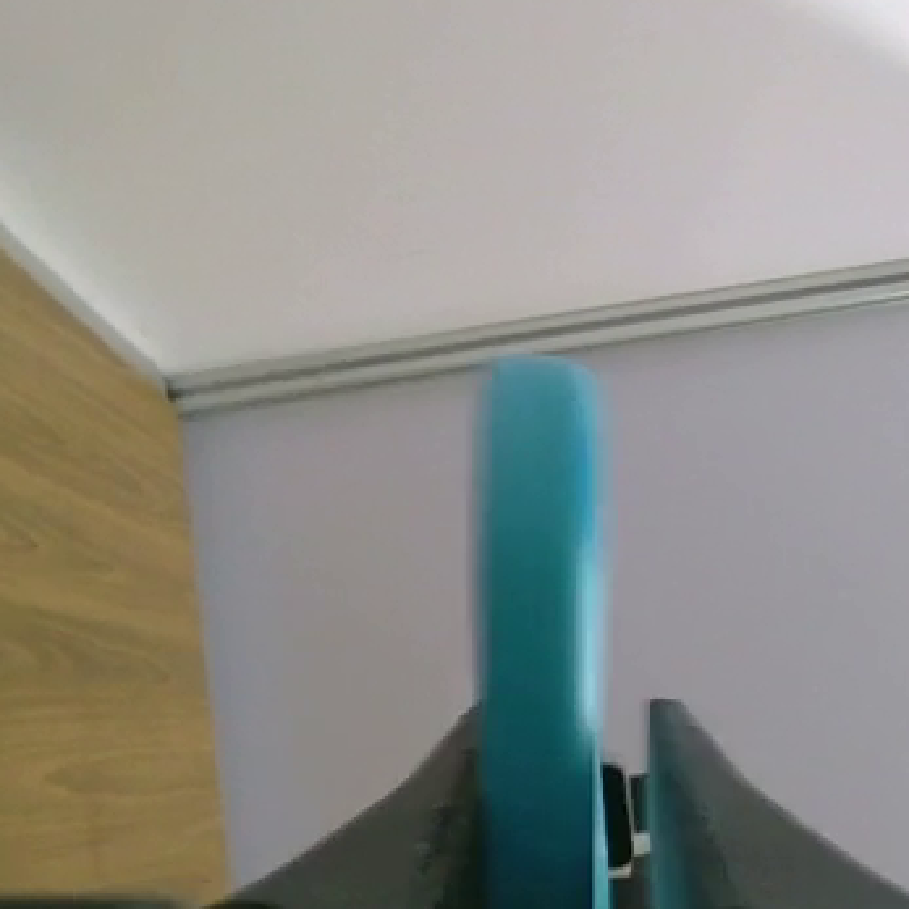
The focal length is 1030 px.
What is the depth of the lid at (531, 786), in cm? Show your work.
Physical size ≈ 1.2 cm
Endpoints: (482, 787), (600, 786)
Apparent size = √((600 − 482)² + (787 − 786)²) = 118 px
Depth = focal length × physical size / apparent size = 1030 × 1.2 / 118 = 10.5 cm
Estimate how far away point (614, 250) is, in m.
0.801
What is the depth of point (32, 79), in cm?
51.2
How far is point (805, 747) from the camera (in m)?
0.862
